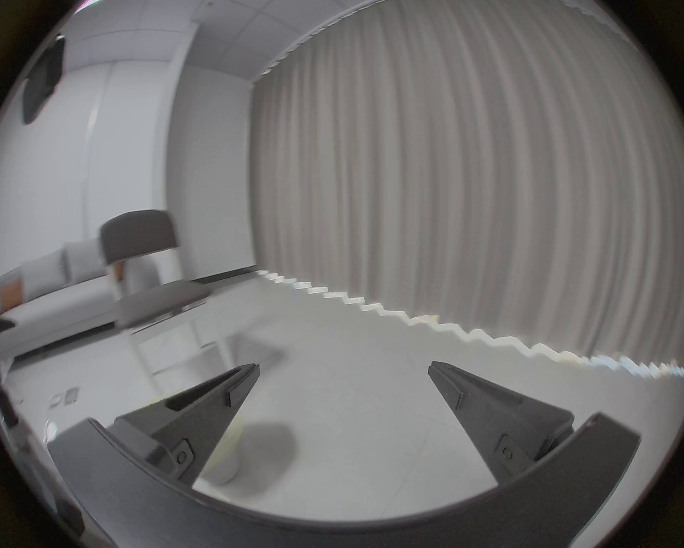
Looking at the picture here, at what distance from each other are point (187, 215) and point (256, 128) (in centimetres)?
141.5

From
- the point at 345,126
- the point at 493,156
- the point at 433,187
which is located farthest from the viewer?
the point at 345,126

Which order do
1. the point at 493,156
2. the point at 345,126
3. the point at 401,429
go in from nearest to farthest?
the point at 401,429 → the point at 493,156 → the point at 345,126

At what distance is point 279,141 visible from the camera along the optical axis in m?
1.694

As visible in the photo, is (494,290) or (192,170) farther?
(192,170)

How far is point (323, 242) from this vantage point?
1.621m

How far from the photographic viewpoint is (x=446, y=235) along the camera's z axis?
1001mm

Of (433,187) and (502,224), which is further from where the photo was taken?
(433,187)

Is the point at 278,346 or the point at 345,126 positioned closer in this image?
the point at 278,346

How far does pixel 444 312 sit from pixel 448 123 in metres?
1.167

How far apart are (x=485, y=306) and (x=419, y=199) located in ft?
2.506

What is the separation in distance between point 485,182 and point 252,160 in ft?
8.471

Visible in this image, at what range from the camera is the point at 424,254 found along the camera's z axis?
43.95 inches

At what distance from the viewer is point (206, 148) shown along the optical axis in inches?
65.82

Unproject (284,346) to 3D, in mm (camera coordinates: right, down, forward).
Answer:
(-326, 410, 989)

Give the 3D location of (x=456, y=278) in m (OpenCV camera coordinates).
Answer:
(0.694, 0.024, 1.011)

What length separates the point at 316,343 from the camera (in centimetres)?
102.4

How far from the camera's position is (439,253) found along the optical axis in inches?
41.58

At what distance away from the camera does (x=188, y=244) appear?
178.9 cm

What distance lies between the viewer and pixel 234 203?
2125 millimetres

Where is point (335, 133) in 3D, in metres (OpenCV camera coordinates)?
(-0.053, -1.184, 1.327)

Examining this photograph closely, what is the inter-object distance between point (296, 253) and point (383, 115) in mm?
1455

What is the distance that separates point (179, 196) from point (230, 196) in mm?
643
